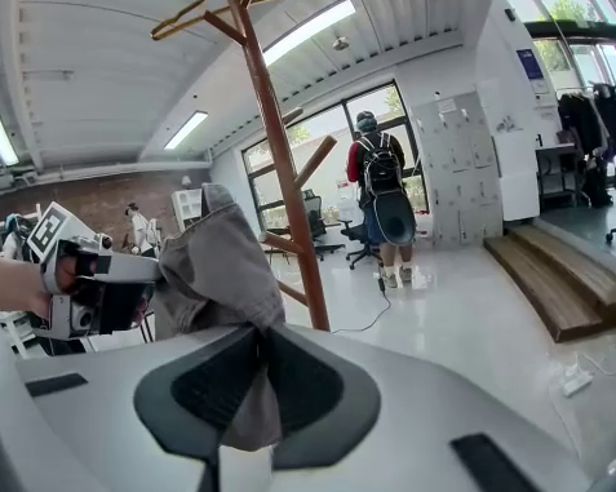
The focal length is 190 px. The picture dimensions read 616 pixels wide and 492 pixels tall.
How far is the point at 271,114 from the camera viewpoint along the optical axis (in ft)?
0.892

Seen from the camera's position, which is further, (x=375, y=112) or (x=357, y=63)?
(x=375, y=112)

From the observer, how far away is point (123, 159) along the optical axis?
2786mm

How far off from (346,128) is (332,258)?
2.322 m

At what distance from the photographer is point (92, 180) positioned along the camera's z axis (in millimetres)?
2291

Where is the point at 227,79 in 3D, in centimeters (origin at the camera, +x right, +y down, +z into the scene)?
(-100.1, -230.0, 198.5)

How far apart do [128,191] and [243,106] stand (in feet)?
9.881

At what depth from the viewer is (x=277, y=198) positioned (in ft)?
14.237

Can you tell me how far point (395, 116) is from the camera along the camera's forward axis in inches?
110.48

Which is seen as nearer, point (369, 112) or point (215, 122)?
point (369, 112)

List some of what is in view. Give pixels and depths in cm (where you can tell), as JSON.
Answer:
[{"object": "backpack", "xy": [380, 187], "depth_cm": 164.7}, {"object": "cloth", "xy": [218, 269]}]

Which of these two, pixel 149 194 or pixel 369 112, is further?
pixel 149 194

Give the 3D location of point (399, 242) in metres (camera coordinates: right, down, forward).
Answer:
(0.769, -0.025, 1.620)

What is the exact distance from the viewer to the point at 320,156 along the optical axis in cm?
26.9

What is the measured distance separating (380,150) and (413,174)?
1873 millimetres

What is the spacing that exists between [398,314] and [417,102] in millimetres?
2936

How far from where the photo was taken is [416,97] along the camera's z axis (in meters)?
2.374

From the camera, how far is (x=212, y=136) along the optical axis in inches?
141.87
